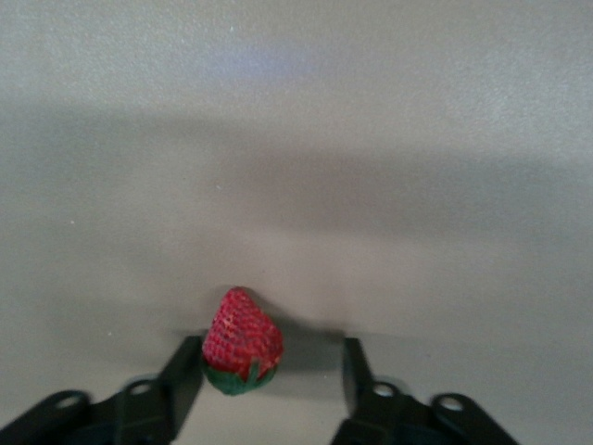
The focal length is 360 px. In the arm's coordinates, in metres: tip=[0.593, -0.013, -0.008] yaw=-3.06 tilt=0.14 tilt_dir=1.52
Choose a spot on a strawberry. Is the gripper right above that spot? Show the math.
Strawberry: pixel (242, 348)
Where the gripper would land: (275, 354)
Gap right in the image ≈ -0.010 m
Gap up in the image ≈ 0.023 m
Image right, in the arm's axes = (cos(yaw), sin(yaw)) = (cos(-3.06), sin(-3.06)) = (-0.997, -0.082)
Image up, in the arm's axes = (-sin(yaw), cos(yaw)) = (0.082, -0.997)
Move = gap right · image right + gap up · image up = -0.010 · (-0.997, -0.082) + 0.023 · (0.082, -0.997) = (0.012, -0.022) m
Goal = tip + move = (0.593, -0.013) + (0.012, -0.022) = (0.605, -0.035) m
Length of the move = √(0.012² + (-0.022)²) = 0.025 m
Lined up (within 0.02 m)? 0.025 ≥ 0.02, so no
